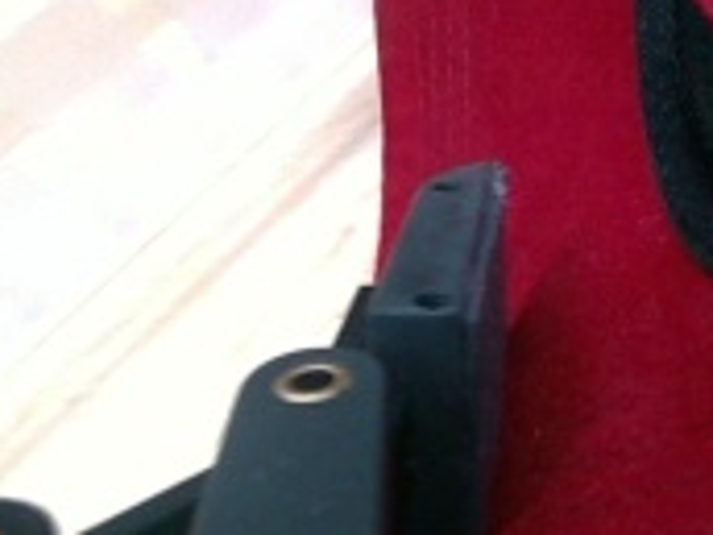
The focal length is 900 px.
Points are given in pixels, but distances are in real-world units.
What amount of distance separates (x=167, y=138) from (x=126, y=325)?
46mm

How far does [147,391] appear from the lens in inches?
8.70

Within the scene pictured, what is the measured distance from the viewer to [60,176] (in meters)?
0.220

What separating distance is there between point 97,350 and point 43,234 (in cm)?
3.0

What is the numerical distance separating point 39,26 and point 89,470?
0.096 meters

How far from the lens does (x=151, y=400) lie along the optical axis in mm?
219

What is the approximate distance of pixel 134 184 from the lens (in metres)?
0.232

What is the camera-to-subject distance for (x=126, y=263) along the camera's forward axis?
24.5cm

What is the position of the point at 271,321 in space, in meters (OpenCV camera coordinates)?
(-0.018, 0.012, 0.216)

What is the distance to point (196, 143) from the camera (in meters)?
0.236

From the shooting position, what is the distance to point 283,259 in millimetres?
225

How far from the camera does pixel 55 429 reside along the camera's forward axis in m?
0.226

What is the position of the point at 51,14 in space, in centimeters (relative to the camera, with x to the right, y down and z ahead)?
(-6.1, -5.3, 19.8)

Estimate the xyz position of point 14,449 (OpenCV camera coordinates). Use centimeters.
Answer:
(-7.5, 4.1, 22.8)

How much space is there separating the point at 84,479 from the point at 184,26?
0.103 meters

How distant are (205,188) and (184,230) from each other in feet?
0.042

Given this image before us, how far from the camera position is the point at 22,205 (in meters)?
0.218
